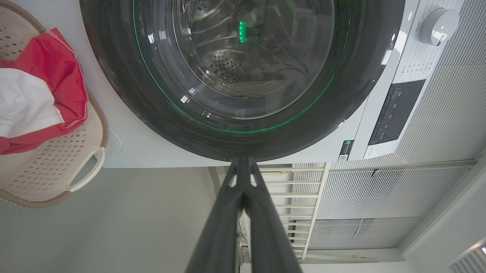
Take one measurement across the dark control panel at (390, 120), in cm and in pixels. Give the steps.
True span ≈ 14.8 cm
Edges: (380, 143), (408, 82)
Span in the image = √((408 − 380)² + (143 − 82)²) = 67 px
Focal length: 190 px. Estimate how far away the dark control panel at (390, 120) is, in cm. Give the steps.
Distance = focal length × true span ÷ span in the image = 190 × 14.8 ÷ 67 = 42.0 cm
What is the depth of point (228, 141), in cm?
38.6
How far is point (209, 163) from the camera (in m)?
0.47
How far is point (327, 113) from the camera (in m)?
0.34
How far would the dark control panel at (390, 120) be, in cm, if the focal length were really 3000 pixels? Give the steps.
Distance = focal length × true span ÷ span in the image = 3000 × 14.8 ÷ 67 = 662.7 cm
